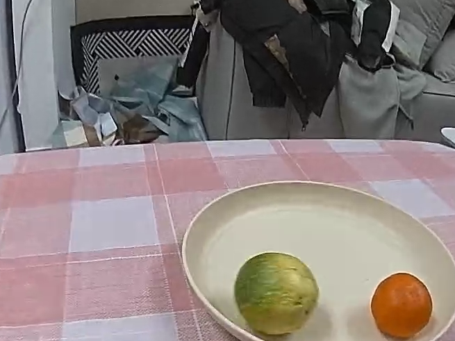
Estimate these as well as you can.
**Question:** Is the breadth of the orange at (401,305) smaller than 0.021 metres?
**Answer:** nope

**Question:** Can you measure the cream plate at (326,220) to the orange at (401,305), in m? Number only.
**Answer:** 0.13

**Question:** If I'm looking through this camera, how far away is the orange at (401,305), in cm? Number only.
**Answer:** 24

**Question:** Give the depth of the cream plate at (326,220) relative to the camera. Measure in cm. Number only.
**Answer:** 35

